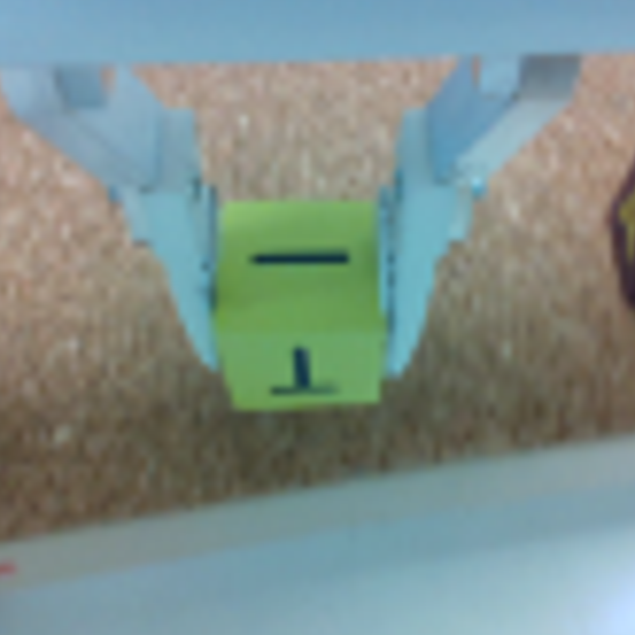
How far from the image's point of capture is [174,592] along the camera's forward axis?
11.58 inches

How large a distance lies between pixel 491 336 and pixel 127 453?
99mm

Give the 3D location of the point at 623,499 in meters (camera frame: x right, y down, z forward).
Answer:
(0.116, 0.069, 0.310)

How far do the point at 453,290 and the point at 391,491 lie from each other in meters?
0.059

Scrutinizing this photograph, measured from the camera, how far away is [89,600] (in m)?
0.292

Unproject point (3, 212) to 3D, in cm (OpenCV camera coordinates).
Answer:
(-9.0, -3.0, 23.8)

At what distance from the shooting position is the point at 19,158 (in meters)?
0.249

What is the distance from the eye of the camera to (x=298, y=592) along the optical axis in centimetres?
29.4

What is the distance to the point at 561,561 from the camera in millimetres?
299

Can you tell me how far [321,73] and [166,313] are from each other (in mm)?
103

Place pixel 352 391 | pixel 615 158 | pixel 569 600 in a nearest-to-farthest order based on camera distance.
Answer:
1. pixel 352 391
2. pixel 615 158
3. pixel 569 600

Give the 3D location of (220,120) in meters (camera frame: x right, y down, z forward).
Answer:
(-0.031, -0.063, 0.259)

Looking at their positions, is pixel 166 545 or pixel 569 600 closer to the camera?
pixel 166 545

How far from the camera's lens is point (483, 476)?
0.211m

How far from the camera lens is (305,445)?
7.97 inches

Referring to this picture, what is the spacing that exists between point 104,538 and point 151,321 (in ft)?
0.187

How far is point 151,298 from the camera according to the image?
22.4cm

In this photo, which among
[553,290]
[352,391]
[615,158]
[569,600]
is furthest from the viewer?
[569,600]

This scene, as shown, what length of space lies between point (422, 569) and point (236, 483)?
0.127 meters

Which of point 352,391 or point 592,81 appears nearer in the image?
point 352,391

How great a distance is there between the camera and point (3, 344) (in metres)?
0.215

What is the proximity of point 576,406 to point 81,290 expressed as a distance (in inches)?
5.34
